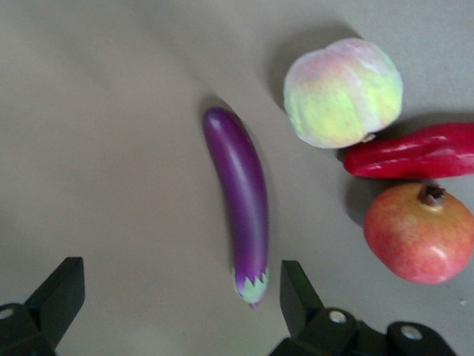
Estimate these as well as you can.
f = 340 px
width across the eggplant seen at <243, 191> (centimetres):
4.1
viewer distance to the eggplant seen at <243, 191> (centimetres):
30.0
